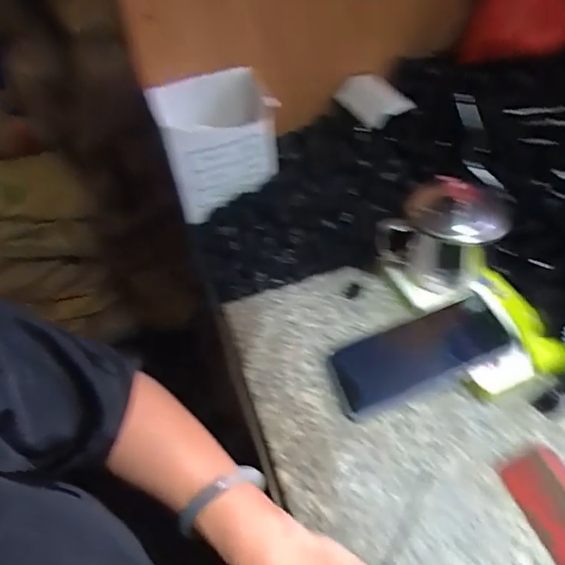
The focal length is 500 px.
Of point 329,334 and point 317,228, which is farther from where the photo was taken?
point 317,228

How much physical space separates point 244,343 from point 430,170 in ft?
0.946

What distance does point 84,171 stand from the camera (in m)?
0.985

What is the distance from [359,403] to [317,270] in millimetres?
176

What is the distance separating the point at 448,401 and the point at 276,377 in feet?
0.503

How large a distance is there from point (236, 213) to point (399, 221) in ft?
0.681

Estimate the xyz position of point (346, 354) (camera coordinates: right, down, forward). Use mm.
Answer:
(60, 68, 474)

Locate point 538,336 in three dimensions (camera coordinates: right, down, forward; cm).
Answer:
(22.9, 4.9, 44.9)

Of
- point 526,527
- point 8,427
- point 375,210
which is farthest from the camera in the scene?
point 375,210

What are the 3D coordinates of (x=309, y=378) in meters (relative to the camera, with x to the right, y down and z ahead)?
(0.025, 0.089, 0.466)

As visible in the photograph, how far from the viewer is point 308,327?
0.506 meters

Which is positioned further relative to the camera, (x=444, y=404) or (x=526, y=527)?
(x=444, y=404)

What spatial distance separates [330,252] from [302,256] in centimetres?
3.2

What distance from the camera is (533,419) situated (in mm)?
420

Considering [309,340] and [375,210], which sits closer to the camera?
[309,340]

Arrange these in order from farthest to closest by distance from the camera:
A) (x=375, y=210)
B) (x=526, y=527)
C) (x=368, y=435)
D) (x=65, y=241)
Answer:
(x=65, y=241), (x=375, y=210), (x=368, y=435), (x=526, y=527)

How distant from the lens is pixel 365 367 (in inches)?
17.96

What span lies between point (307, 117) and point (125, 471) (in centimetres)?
49.1

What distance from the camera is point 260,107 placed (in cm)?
54.7

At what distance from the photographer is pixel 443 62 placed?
0.641 metres

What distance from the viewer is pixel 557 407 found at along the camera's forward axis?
16.45 inches

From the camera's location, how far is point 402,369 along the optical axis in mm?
443

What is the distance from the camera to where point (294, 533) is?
349mm
